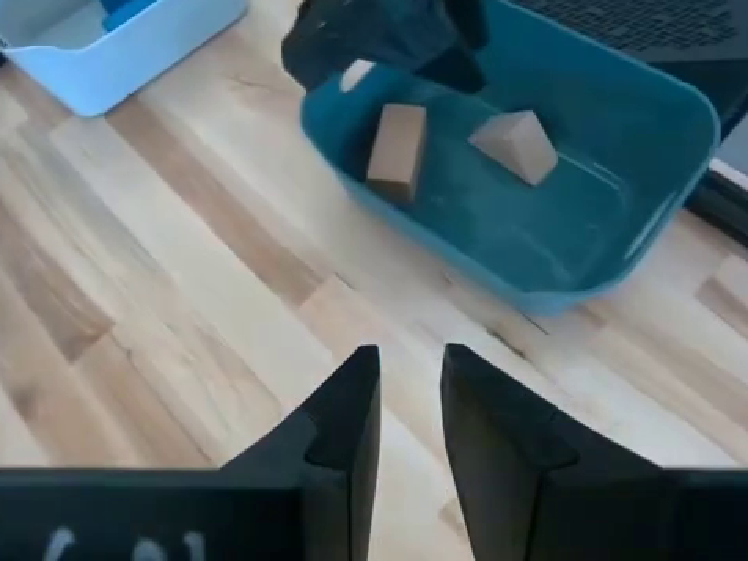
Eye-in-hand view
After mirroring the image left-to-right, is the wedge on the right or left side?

left

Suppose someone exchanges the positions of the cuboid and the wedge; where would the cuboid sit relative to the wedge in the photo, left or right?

right

